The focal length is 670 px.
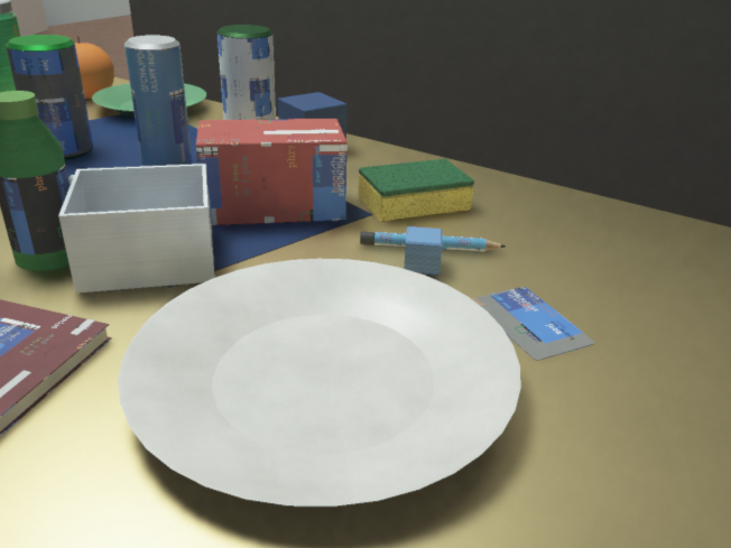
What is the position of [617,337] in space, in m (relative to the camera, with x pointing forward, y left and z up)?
(0.486, -0.185, -0.047)

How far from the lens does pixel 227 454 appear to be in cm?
36.0

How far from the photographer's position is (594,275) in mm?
567

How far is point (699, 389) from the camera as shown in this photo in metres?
0.44

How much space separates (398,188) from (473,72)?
1.485 ft

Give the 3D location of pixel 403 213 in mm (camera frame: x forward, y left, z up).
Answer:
(646, -36, 58)

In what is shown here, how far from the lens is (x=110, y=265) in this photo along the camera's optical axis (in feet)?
1.67

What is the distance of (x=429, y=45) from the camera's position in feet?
3.36

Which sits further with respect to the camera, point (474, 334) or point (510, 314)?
point (510, 314)

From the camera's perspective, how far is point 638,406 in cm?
42.1

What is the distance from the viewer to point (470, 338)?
0.45 metres

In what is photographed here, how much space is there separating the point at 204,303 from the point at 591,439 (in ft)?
0.90

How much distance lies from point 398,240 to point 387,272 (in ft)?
0.27

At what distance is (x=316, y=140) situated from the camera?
1.972 ft

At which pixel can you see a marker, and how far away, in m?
[447,241], 0.591 m

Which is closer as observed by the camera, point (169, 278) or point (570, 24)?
point (169, 278)

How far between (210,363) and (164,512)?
0.12 m

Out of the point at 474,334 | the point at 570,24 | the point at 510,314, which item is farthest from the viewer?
the point at 570,24
